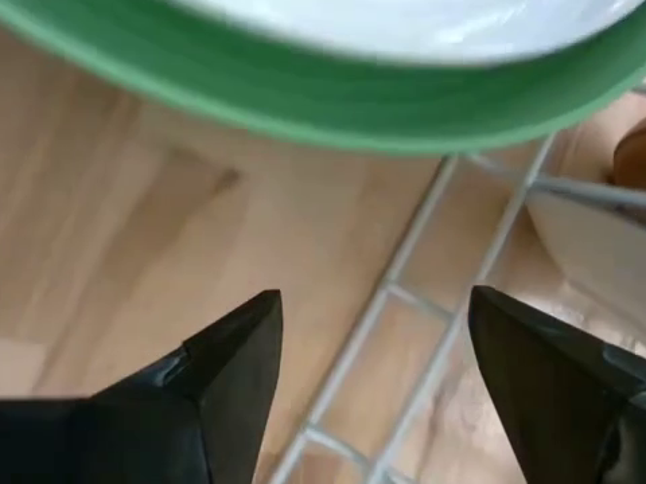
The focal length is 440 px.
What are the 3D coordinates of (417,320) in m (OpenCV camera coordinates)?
(0.047, 0.039, 0.212)

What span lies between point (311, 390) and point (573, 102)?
145mm

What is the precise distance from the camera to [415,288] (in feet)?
0.681

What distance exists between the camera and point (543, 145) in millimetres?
236

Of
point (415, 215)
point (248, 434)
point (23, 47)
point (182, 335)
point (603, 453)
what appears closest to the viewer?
point (603, 453)

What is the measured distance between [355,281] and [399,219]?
34 mm

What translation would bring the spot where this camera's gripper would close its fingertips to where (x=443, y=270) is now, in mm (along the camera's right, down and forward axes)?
(47, -4, 106)

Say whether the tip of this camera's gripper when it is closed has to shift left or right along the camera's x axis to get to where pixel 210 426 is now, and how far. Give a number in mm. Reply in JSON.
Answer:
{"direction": "left", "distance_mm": 29}

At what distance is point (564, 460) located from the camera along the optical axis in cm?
6.9

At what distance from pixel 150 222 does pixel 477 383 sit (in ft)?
0.640

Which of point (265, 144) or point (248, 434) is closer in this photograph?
point (248, 434)

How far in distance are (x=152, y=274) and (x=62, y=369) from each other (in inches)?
1.57

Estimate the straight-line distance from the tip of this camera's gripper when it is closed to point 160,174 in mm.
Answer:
85

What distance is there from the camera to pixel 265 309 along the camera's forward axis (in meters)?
0.092

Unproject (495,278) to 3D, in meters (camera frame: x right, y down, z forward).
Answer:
(0.096, 0.020, 0.237)

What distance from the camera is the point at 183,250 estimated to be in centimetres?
15.1

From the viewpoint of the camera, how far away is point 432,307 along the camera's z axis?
8.50 inches

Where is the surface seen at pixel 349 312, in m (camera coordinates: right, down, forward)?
(0.012, 0.031, 0.190)

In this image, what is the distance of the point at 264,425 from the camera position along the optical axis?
0.089 meters

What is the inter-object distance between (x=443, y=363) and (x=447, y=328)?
19 millimetres

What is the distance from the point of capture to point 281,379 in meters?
0.179

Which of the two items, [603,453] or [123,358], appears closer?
[603,453]

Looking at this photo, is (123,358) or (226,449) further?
(123,358)

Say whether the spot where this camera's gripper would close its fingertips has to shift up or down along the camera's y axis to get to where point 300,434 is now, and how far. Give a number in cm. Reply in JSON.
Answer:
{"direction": "down", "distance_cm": 6.5}

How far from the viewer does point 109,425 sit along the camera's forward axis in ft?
0.130

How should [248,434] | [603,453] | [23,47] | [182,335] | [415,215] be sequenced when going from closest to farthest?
[603,453], [248,434], [23,47], [182,335], [415,215]

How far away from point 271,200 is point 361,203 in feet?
0.134
